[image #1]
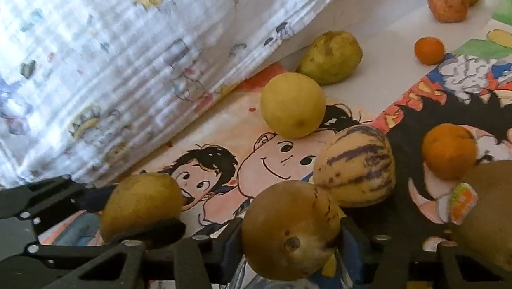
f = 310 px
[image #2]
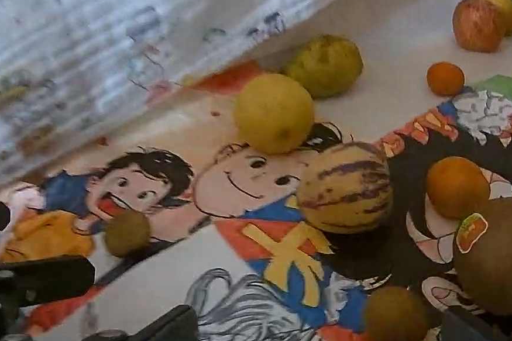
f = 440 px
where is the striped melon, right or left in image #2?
Right
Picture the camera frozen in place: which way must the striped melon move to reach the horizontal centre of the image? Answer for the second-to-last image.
Left
